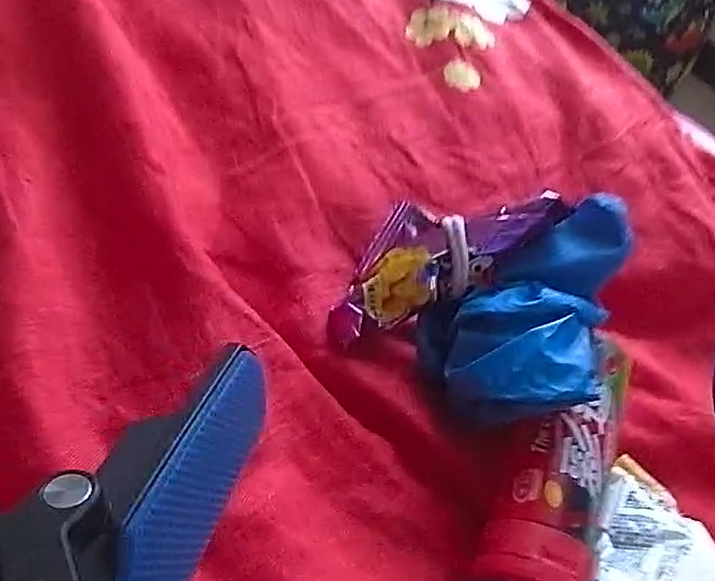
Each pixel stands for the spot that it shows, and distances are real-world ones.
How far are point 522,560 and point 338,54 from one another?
0.744 feet

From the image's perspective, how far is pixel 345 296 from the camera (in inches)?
8.77

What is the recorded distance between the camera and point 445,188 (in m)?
0.26

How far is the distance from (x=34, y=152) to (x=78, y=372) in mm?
91

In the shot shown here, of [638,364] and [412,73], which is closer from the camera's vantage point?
[638,364]

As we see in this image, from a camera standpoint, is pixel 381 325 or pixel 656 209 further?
pixel 656 209

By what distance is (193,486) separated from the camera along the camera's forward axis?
0.09 metres

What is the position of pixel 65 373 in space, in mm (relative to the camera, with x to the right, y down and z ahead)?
(-78, 24, 170)

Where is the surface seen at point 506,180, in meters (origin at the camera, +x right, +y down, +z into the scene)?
(0.060, -0.044, 0.267)

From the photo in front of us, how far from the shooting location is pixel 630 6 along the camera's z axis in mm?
982

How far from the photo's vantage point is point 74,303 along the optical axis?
18.5 centimetres

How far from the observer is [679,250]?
0.27 metres

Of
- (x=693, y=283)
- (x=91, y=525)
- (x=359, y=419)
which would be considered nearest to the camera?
(x=91, y=525)

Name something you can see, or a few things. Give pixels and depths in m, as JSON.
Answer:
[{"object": "crumpled blue plastic bag", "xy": [521, 331], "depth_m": 0.194}]

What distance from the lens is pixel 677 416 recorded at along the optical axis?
0.727 ft

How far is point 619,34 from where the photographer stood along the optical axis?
103.2 cm

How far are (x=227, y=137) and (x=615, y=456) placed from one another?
0.598 ft

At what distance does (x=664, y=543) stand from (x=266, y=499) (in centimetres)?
11.1
